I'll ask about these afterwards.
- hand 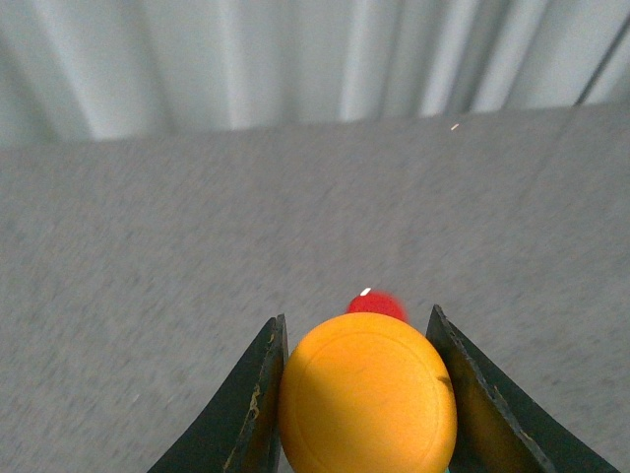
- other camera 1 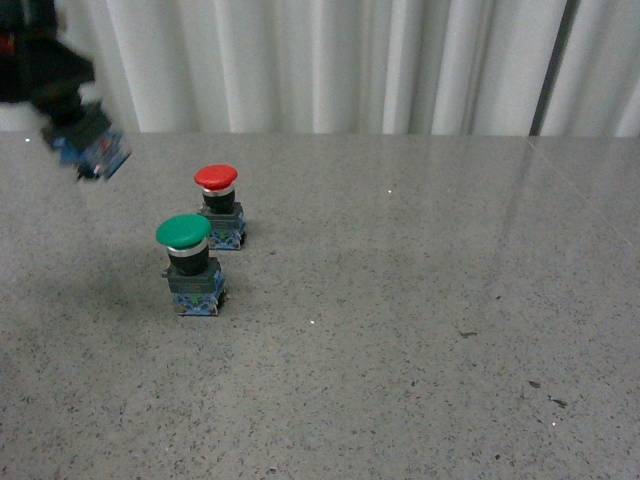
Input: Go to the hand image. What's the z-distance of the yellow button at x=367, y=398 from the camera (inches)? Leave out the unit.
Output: 3
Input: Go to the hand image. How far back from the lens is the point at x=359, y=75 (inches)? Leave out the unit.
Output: 19
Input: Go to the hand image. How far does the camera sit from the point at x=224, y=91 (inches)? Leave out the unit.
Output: 18
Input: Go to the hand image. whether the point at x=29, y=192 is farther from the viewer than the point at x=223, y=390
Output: yes
